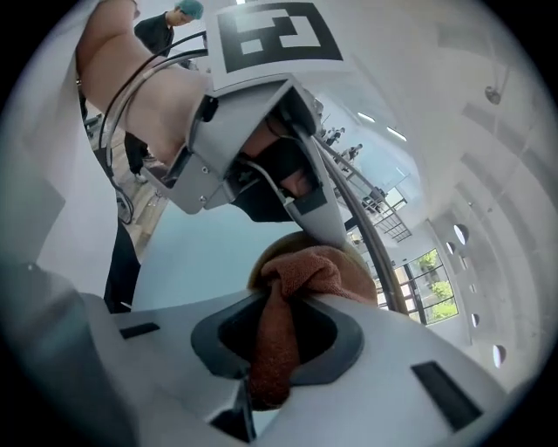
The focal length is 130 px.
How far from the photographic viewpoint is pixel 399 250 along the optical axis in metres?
5.25

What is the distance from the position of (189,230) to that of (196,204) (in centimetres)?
37.9

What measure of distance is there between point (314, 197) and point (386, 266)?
65.3 centimetres

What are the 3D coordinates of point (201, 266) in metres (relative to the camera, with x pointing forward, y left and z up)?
(0.361, 0.243, -0.134)

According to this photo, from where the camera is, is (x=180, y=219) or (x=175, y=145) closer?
(x=175, y=145)

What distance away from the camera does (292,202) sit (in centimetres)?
9.9

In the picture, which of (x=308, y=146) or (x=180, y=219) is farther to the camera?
(x=180, y=219)

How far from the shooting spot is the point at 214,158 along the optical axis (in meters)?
0.08

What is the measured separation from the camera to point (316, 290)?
0.07 meters

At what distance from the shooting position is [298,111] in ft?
0.25

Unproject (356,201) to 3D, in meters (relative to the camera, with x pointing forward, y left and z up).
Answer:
(0.736, -0.464, 0.136)

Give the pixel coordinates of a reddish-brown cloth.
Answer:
[300,262]

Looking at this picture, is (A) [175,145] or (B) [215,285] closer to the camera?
(A) [175,145]

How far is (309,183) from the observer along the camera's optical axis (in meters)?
0.10

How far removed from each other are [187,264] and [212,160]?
1.262 feet

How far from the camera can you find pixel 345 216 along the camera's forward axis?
3015mm

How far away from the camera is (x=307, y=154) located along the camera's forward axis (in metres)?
0.09

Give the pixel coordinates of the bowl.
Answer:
[359, 272]

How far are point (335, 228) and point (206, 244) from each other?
1.395 ft
